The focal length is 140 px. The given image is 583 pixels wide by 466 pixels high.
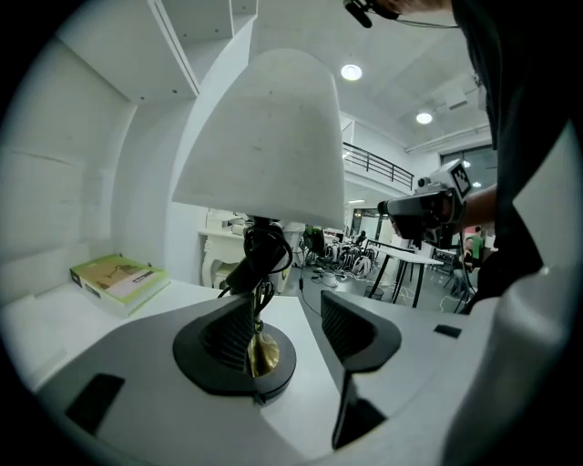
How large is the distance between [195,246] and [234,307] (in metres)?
1.10

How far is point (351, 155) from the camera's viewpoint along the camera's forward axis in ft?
13.15

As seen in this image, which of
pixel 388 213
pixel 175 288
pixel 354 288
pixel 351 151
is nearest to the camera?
pixel 388 213

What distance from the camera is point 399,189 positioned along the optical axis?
14.711 feet

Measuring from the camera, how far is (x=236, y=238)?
39.92 inches

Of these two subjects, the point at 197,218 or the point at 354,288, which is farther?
the point at 354,288

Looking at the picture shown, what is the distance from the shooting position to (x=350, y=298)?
0.256 ft

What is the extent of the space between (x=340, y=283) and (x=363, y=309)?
2632 millimetres

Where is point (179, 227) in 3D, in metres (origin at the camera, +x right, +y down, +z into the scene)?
(-0.651, -0.022, 0.675)

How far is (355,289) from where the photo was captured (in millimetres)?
2170

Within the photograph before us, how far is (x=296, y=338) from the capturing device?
0.22m

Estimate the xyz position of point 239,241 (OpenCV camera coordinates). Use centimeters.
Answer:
(-41.4, 7.9, 104.6)

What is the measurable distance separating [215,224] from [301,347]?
45.00 inches

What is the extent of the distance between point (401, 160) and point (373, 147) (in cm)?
152.8

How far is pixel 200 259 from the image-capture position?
104.6 centimetres

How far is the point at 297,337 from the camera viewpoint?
0.727 feet

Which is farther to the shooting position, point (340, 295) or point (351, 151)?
point (351, 151)
